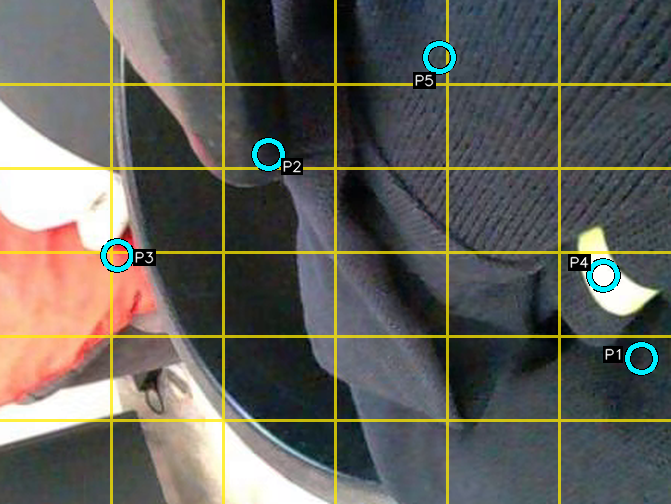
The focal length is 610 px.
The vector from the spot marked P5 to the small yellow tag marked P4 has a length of 1.5 inches.
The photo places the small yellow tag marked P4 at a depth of 3.2 inches.
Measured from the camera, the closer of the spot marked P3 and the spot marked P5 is the spot marked P5.
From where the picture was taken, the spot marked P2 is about 3.4 inches away.
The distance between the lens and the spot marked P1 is 3.8 inches.
